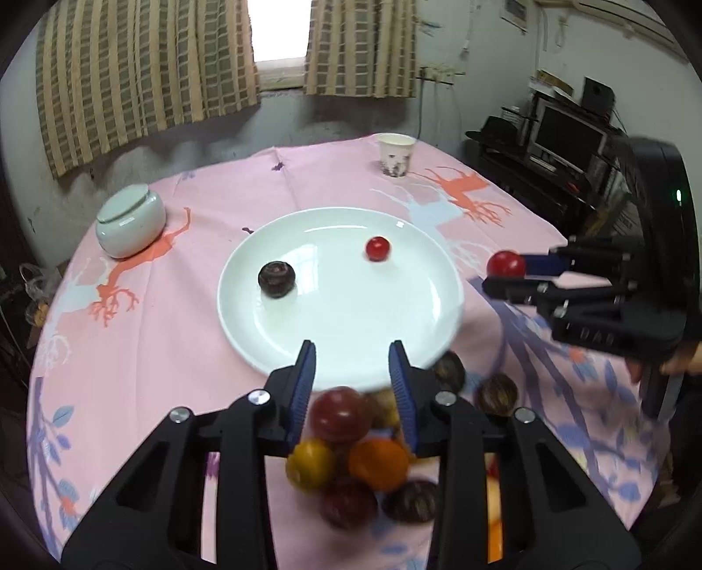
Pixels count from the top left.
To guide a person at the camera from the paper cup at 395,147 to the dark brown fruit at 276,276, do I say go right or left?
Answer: left
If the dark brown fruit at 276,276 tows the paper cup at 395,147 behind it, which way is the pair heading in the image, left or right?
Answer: left
